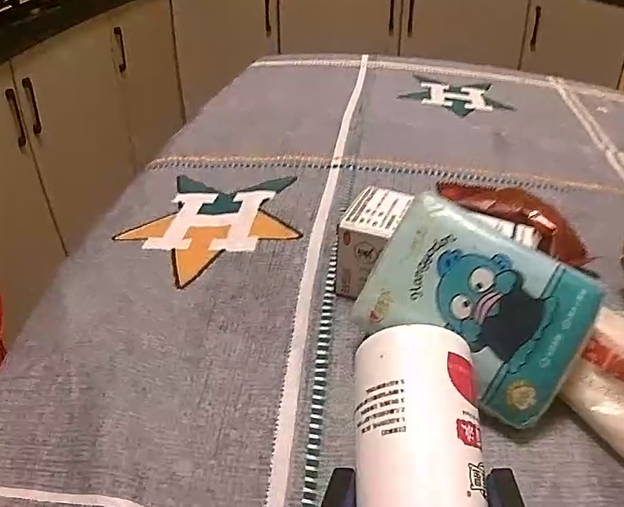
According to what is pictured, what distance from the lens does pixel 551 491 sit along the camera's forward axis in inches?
5.29

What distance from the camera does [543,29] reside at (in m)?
1.30

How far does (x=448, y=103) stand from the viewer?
0.42 metres

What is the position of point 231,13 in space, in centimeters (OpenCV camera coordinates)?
(-28.7, -76.3, 145.7)

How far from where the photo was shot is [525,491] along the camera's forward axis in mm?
135

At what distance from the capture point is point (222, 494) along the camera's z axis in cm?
14.5

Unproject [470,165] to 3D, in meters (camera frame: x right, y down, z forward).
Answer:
(0.102, -0.061, 0.318)

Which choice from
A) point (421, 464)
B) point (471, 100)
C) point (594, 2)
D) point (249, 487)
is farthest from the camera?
point (594, 2)

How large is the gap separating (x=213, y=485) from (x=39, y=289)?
104.8 cm

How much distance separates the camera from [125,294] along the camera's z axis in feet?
0.74

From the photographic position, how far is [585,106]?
17.28 inches

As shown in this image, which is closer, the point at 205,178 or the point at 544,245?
the point at 544,245

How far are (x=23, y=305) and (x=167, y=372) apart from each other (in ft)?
3.16

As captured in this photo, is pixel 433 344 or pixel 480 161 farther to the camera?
pixel 480 161

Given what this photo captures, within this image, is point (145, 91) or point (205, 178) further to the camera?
point (145, 91)

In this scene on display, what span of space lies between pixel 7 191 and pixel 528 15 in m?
1.41

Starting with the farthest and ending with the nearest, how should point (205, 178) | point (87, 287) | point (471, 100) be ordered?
1. point (471, 100)
2. point (205, 178)
3. point (87, 287)

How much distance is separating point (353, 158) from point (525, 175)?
0.11 metres

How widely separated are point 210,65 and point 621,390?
1645mm

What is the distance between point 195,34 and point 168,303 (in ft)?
5.02

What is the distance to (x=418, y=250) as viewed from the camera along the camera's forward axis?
168mm

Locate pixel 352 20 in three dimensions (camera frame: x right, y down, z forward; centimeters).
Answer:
(8.6, -71.2, 141.6)

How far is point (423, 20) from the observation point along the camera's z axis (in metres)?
1.37
